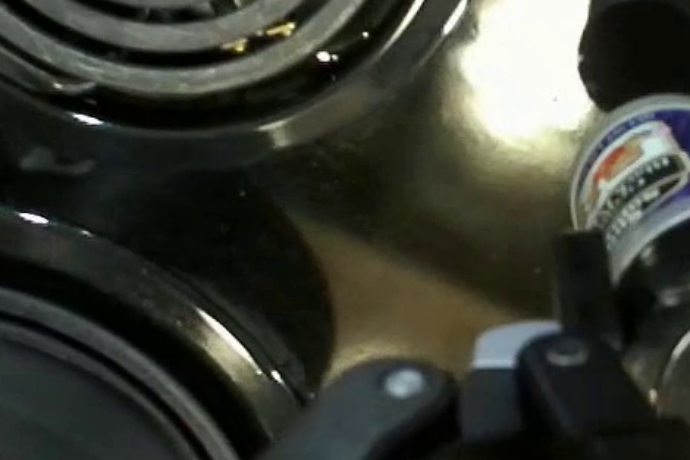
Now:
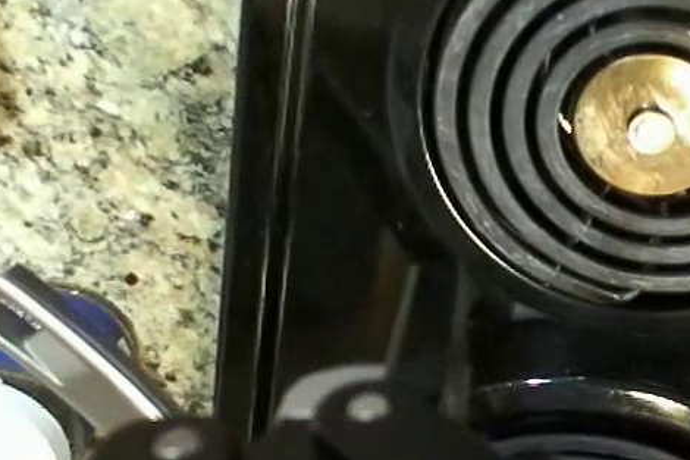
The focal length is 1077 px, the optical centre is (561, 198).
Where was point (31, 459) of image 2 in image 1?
out of view
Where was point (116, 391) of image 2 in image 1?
out of view
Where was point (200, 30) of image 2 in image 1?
out of view
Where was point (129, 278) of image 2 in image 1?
out of view
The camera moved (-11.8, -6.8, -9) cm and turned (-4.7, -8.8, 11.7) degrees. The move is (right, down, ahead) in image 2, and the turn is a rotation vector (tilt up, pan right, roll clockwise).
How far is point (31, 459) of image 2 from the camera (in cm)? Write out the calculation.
Same point in image 1: out of view, so can't triangulate
Depth ≈ 47.5 cm
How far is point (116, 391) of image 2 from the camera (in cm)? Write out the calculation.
Same point in image 1: out of view, so can't triangulate
Depth ≈ 47.4 cm
